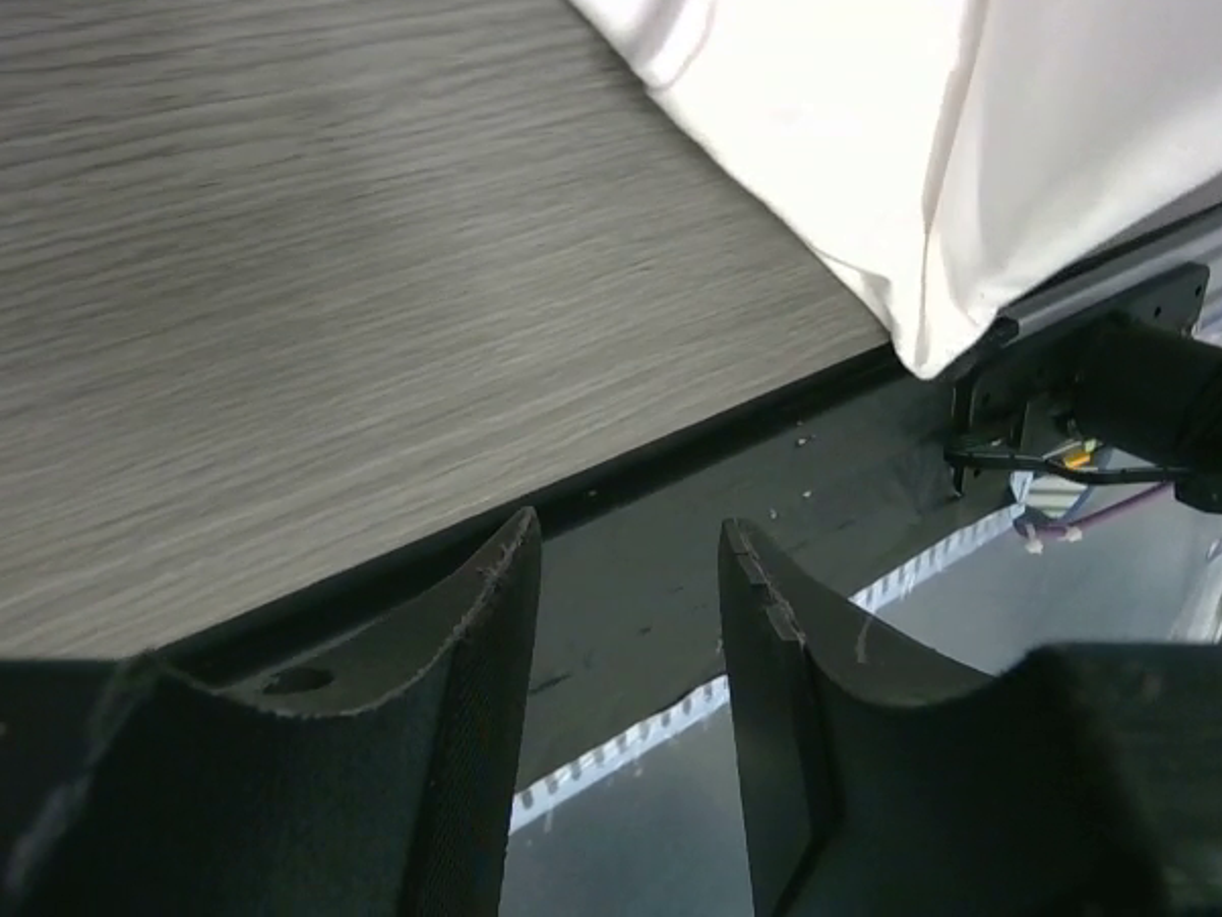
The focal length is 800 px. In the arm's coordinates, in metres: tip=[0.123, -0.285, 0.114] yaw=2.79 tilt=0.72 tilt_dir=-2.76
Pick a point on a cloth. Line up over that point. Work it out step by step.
Cloth: pixel (956, 112)
Spot straight below the gripper: (441, 373)
Error right in the image ≈ 0.202 m
Error up in the image ≈ 0.067 m
Image right, in the arm's axes = (cos(yaw), sin(yaw)) = (cos(2.79), sin(2.79)) = (-0.939, 0.344)
Image up, in the arm's axes = (-sin(yaw), cos(yaw)) = (-0.344, -0.939)
Move = error right · image right + error up · image up = 0.202 · (-0.939, 0.344) + 0.067 · (-0.344, -0.939) = (-0.213, 0.007) m
New position = tip + move = (0.123, -0.285) + (-0.213, 0.007) = (-0.090, -0.278) m
Distance to move = √((-0.213)² + 0.007²) = 0.213 m
Already lined up (within 0.02 m)? 0.213 ≥ 0.02, so no
